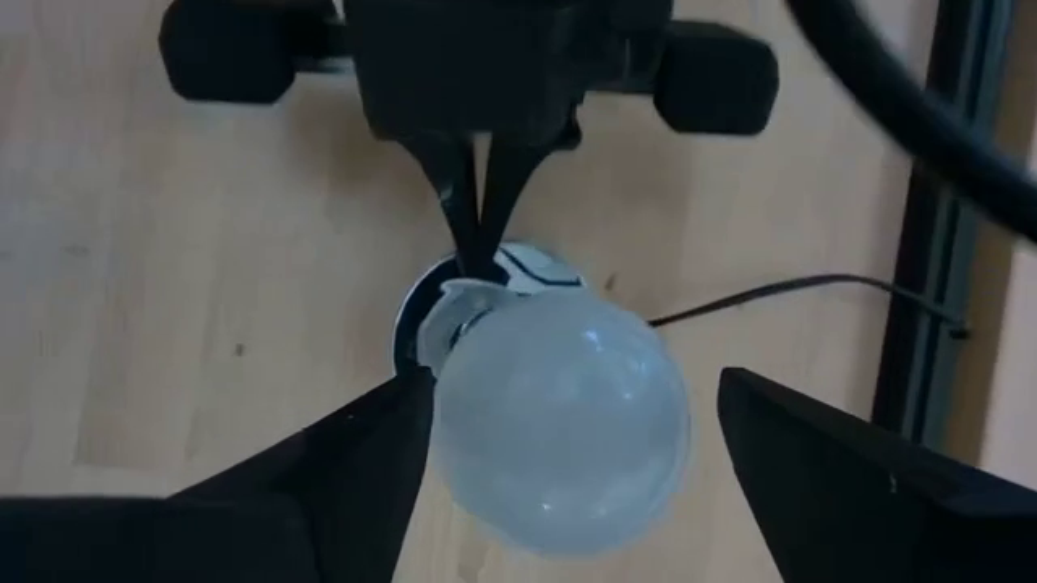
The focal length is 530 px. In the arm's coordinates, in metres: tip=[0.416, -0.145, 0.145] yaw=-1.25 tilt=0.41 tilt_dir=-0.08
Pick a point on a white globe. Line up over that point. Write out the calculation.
White globe: pixel (563, 426)
Going straight down, the gripper lands at: (567, 379)
Error right in the image ~ 0.000 m
Error up in the image ~ -0.010 m
Image right, in the arm's axes = (cos(yaw), sin(yaw)) = (cos(-1.25), sin(-1.25)) = (0.315, -0.949)
Image up, in the arm's axes = (-sin(yaw), cos(yaw)) = (0.949, 0.315)
Move = error right * image right + error up * image up = 0.000 * (0.315, -0.949) + (-0.010) * (0.949, 0.315) = (-0.009, -0.003) m
Target = tip + move = (0.416, -0.145) + (-0.009, -0.003) = (0.407, -0.148) m
Distance to move = sqrt((-0.009)**2 + (-0.003)**2) = 0.009 m
Lined up before the move (within 0.02 m)? 0.009 < 0.02, so yes
